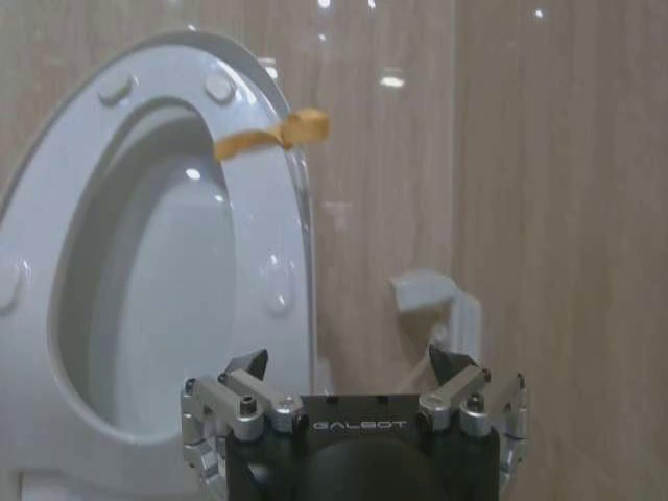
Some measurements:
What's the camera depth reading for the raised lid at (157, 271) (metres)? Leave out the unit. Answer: 0.443
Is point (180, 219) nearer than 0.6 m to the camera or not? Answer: yes
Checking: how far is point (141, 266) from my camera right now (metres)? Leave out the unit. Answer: 0.443
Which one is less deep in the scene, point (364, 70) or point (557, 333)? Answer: point (557, 333)
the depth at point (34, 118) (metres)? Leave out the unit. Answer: 0.684
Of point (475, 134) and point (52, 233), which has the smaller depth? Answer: point (52, 233)
